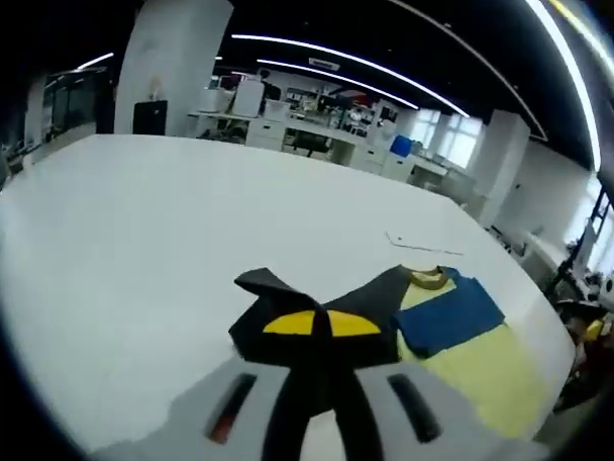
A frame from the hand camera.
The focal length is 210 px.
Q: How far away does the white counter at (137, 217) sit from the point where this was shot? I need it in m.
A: 0.33 metres
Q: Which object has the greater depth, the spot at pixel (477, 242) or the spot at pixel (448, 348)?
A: the spot at pixel (477, 242)
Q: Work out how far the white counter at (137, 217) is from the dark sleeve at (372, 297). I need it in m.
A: 0.46 metres
